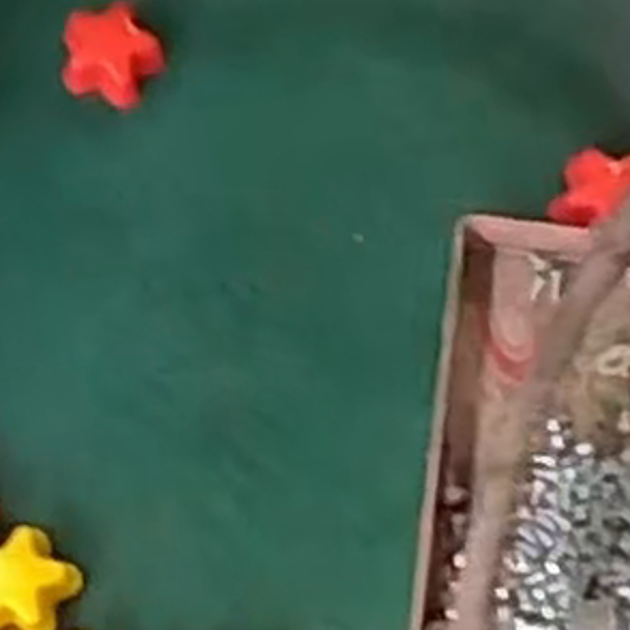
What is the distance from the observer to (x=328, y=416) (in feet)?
1.303

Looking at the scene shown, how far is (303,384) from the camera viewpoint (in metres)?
0.398

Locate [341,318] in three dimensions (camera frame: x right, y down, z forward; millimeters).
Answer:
(7, 1, 403)

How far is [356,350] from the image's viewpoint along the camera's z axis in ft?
1.318

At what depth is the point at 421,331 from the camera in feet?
1.326

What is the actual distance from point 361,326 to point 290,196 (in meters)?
0.039

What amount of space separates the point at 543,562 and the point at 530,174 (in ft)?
0.342

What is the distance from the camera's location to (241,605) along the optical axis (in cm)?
37.9

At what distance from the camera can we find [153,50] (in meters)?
0.413

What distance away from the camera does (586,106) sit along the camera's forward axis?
417 millimetres

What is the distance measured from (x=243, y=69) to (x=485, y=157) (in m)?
0.069

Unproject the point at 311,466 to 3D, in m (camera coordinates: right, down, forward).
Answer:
(-0.001, 0.038, 0.393)

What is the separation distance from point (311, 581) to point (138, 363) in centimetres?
7.1

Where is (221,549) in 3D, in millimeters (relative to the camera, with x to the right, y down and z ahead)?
(-23, 59, 384)

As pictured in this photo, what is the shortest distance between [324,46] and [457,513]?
0.439ft

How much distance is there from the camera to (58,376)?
1.285 feet

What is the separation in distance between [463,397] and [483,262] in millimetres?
37

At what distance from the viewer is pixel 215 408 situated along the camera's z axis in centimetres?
39.4
